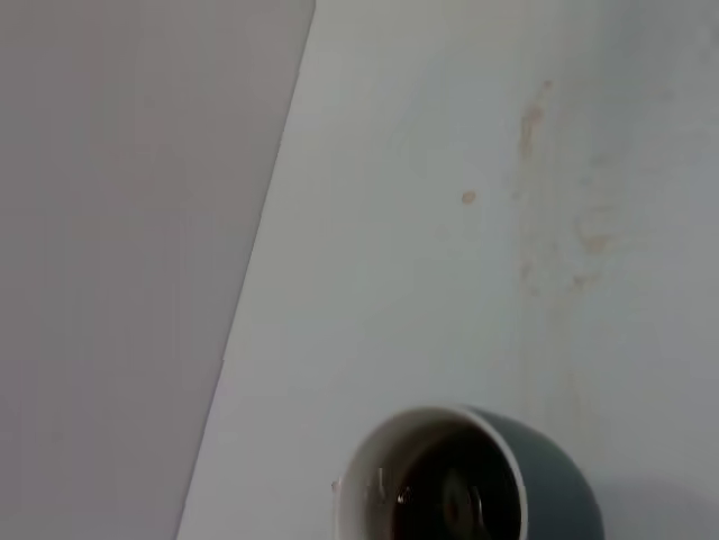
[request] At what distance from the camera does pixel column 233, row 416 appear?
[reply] approx. 44.9 centimeters
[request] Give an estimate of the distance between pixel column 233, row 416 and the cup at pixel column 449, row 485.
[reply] approx. 19.0 centimeters
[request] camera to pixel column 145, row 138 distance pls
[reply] approx. 42.7 centimeters
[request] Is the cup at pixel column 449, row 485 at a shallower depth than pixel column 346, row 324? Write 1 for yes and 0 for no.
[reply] 1
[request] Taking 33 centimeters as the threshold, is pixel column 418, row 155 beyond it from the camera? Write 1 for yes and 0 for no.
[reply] 1
